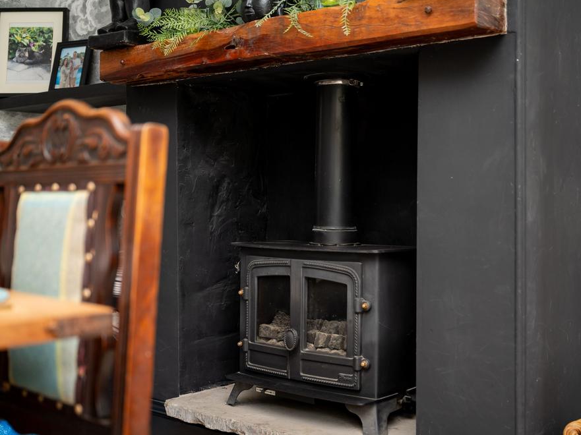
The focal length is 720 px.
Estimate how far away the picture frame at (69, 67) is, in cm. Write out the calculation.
Opposite edges: (69, 40), (69, 88)
Physical span ≈ 27.4 cm
Apparent span = 88 - 40 = 48 px
Distance = focal length · physical span / apparent span = 720 · 27.4 / 48 = 411.0 cm
